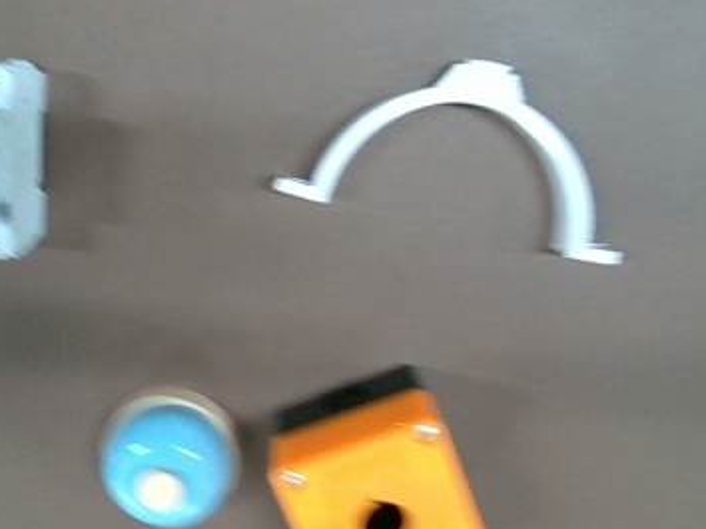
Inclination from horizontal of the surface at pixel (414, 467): 2°
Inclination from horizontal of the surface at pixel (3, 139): 89°
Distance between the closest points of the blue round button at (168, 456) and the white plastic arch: 10.5 centimetres
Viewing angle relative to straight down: 14°
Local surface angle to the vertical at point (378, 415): 2°
